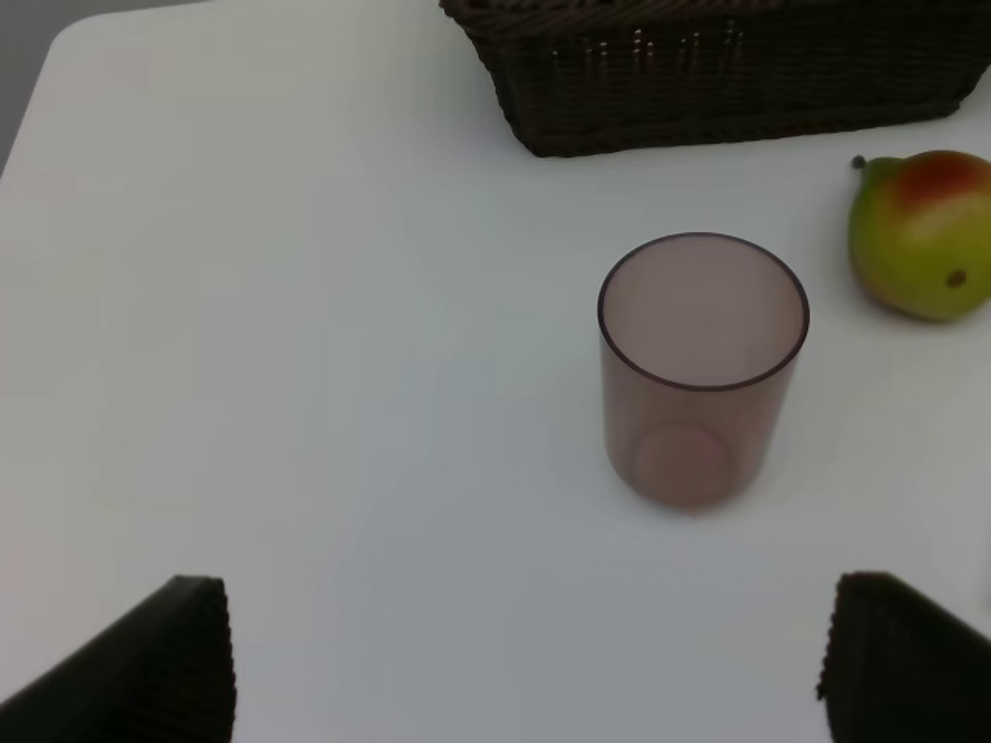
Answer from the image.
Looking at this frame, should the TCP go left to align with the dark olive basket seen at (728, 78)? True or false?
False
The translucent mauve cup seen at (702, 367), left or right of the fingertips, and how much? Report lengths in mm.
My estimate is 78 mm to the right.
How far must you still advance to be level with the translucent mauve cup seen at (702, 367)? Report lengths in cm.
Approximately 24.7 cm.
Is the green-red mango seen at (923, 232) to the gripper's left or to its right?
Looks like right.
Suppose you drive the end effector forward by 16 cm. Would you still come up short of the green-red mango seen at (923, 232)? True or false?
True
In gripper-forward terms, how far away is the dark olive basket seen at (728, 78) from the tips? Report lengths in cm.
It's 37.8 cm.
